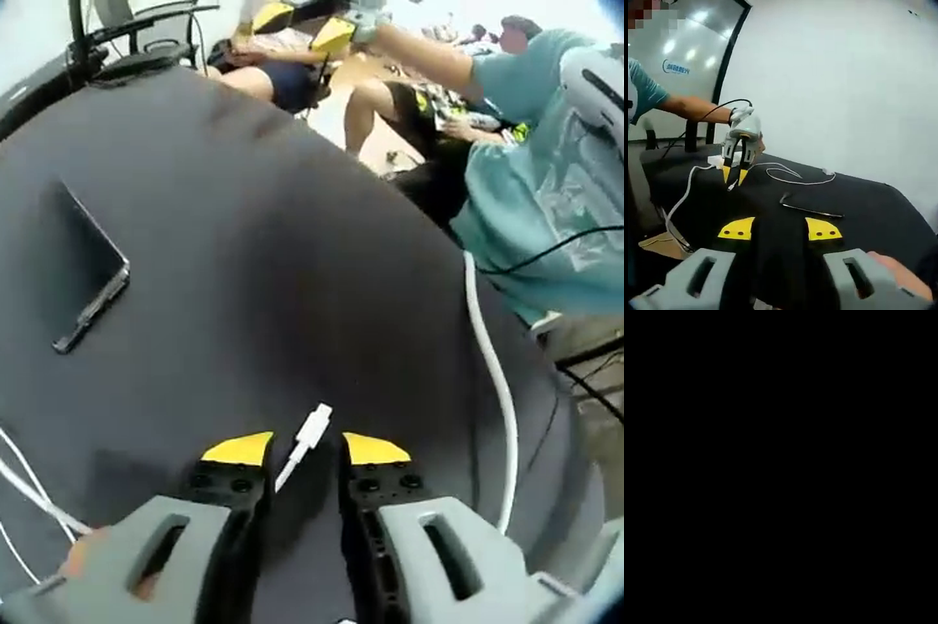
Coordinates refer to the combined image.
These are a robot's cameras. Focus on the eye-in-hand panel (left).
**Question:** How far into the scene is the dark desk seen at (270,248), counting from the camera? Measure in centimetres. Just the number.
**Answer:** 16.7

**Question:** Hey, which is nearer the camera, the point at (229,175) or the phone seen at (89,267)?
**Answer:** phone seen at (89,267)

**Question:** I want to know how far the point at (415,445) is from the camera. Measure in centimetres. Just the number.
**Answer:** 13.8

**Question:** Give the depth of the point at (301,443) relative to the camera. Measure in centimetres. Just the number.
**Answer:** 12.4

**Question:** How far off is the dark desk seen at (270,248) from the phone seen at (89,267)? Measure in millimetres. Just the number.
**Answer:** 128

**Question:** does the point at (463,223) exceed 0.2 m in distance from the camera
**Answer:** Yep

